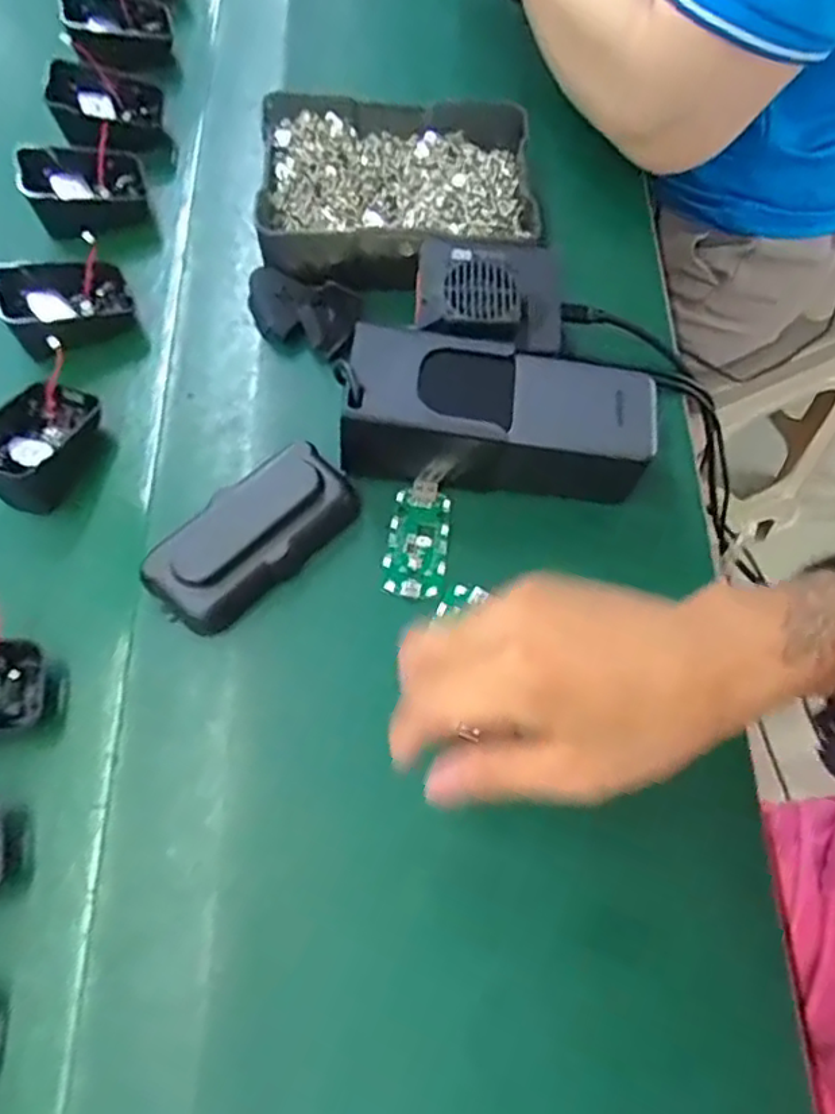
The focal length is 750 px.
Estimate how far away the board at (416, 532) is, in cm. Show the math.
Edges: (429, 481), (408, 600)
Actual span: about 6.3 cm
Span in pixels = sqrt((429 - 408)^2 + (600 - 481)^2) = 121 px
Distance from the camera = focal length * actual span / span in pixels = 750 * 6.3 / 121 = 39.0 cm
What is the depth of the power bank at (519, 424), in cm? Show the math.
Edges: (348, 397), (658, 438)
Actual span: about 16.2 cm
Span in pixels = sqrt((658 - 348)^2 + (438 - 397)^2) = 313 px
Distance from the camera = focal length * actual span / span in pixels = 750 * 16.2 / 313 = 38.8 cm
